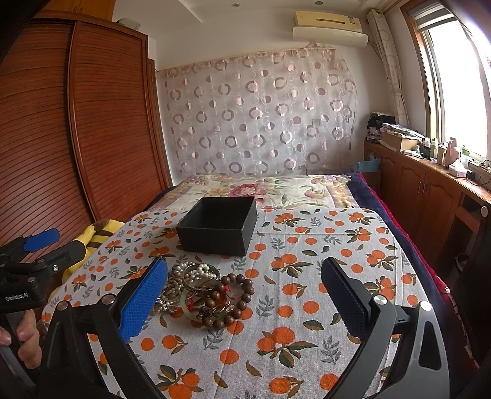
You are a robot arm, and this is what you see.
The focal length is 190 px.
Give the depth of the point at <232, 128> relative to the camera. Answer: 2.052 m
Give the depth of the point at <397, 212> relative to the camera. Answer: 1.265 m
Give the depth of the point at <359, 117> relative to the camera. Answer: 1.696 m
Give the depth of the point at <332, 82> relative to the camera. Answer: 1.591 m
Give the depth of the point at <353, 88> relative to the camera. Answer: 1.560 m
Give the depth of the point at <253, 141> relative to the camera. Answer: 2.078 m
